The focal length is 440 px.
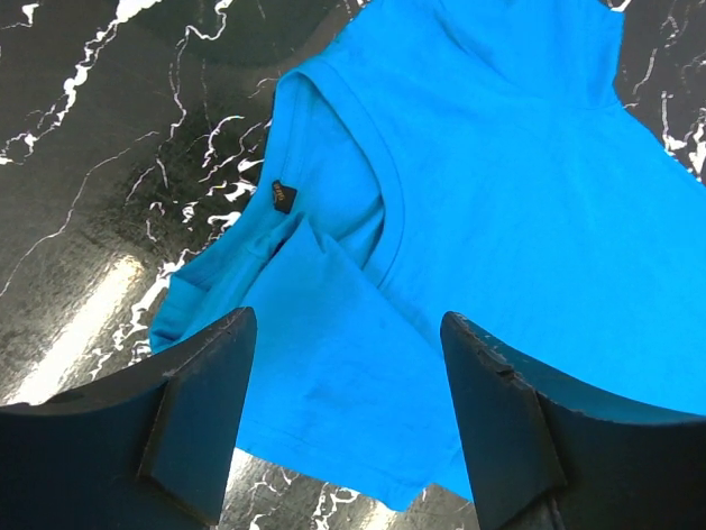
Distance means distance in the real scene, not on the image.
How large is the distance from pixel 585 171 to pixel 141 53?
0.32 metres

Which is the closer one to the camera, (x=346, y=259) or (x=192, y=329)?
(x=192, y=329)

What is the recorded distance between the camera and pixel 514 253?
32.0cm

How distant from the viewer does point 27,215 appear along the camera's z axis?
0.757 ft

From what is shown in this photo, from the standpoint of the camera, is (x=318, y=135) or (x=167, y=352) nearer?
(x=167, y=352)

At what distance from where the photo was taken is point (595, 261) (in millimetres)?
344

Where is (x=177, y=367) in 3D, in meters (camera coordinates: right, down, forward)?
(-0.037, 0.022, 0.091)

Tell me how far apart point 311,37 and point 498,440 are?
0.28 metres

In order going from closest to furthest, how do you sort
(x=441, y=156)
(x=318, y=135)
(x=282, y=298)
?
1. (x=282, y=298)
2. (x=318, y=135)
3. (x=441, y=156)

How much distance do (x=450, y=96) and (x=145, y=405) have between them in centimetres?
29.2

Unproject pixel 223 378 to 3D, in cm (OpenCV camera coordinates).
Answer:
(-3.4, 3.0, 11.4)

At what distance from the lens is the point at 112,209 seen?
0.24 meters

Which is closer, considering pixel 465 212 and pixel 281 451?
pixel 281 451

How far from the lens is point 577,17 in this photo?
0.34 metres

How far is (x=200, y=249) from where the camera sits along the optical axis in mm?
256

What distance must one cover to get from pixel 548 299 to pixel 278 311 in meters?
0.20

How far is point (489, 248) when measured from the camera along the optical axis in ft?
1.03

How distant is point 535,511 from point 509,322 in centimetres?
25.4

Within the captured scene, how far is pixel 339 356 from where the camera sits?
27.1 centimetres

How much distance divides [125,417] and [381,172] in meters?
0.24

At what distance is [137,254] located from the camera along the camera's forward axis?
24.6 centimetres

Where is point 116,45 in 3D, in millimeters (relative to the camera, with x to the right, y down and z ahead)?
(-136, -126, 250)

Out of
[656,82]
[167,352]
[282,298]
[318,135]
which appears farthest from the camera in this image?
[656,82]
